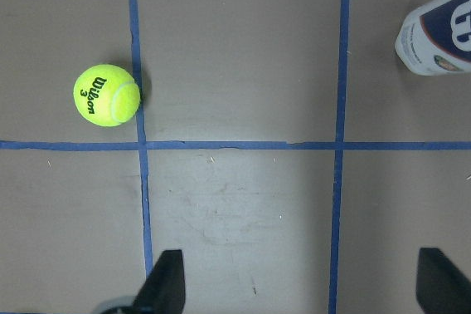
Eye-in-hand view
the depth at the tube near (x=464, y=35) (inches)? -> 11.4
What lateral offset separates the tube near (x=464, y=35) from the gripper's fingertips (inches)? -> right by 5.1
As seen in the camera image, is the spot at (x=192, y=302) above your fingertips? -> no
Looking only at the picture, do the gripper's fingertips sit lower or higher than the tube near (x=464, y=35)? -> lower
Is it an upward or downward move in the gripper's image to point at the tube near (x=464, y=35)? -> up
